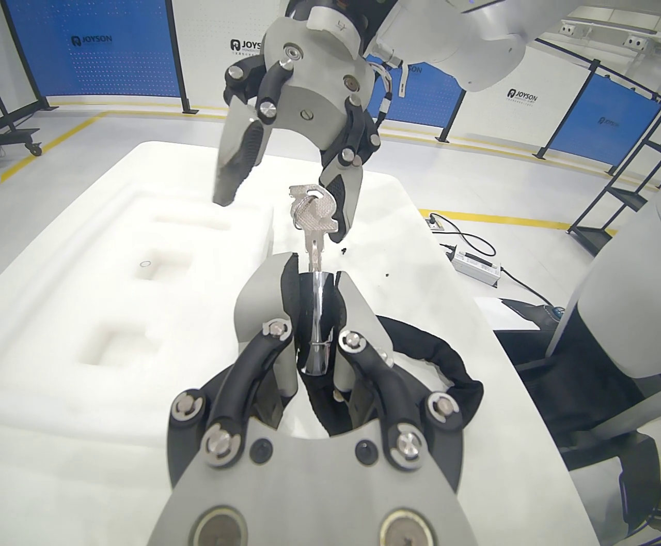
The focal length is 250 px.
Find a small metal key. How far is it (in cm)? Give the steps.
Pixel: (313, 207)
Edges: (300, 229), (338, 226)
Apparent size = sqrt((338 - 300)^2 + (229 - 226)^2) = 38 px
True size: about 2.1 cm
Depth = focal length * true size / apparent size = 250 * 2.1 / 38 = 13.8 cm
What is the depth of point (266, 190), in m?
0.47
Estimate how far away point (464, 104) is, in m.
2.65
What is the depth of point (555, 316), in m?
0.64
